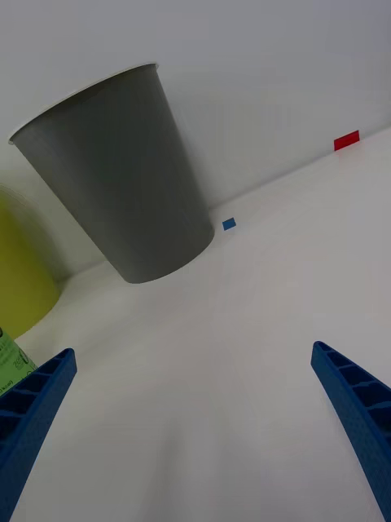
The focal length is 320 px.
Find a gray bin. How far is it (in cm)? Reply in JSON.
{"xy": [122, 179], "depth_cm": 36.4}
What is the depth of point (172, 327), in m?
0.312
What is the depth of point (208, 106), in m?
0.508
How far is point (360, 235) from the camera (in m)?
0.304
